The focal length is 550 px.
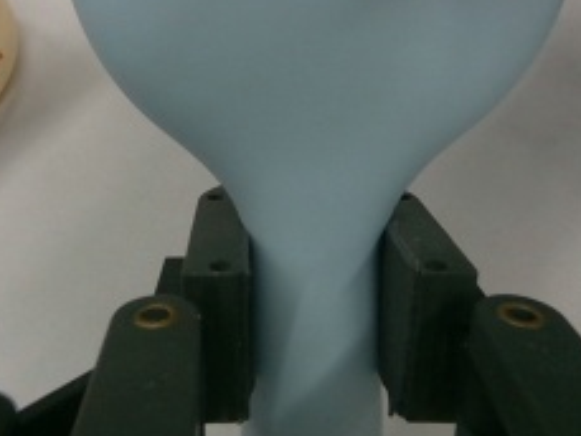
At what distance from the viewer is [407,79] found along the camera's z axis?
0.219ft

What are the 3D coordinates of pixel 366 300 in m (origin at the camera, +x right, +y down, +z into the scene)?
(0.011, 0.012, 0.084)

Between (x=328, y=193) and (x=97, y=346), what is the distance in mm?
132

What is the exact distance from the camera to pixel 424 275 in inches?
2.82

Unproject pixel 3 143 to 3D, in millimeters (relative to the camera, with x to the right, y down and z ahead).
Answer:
(-117, -30, 216)

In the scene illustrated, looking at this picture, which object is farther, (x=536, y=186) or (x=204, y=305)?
(x=536, y=186)

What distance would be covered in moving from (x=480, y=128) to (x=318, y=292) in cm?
15.3

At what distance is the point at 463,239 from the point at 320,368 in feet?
0.39

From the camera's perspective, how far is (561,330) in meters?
0.07

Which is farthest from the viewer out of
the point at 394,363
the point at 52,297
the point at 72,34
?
the point at 72,34

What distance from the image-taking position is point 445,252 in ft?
0.26

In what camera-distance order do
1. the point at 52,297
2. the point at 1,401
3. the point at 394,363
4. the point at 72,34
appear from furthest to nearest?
1. the point at 72,34
2. the point at 52,297
3. the point at 394,363
4. the point at 1,401

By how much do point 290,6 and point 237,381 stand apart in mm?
49

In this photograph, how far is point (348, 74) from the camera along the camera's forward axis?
0.07 m

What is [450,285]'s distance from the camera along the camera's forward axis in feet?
0.24

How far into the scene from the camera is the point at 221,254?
0.249 ft

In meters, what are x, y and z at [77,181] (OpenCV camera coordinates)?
(-0.082, -0.014, 0.207)

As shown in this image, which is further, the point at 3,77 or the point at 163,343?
the point at 3,77

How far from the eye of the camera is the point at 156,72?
0.07 metres

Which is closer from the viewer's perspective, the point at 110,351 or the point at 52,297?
the point at 110,351

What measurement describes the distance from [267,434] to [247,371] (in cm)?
1.6

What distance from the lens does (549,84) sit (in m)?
0.22

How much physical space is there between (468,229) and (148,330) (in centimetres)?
14.8
